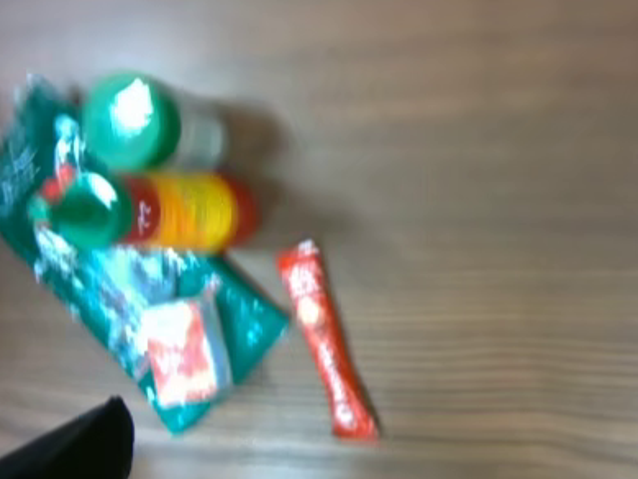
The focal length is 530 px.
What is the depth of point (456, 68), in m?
0.388
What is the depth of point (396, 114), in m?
0.398
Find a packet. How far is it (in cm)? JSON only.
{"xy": [355, 425], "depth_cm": 40.4}
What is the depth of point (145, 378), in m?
0.434
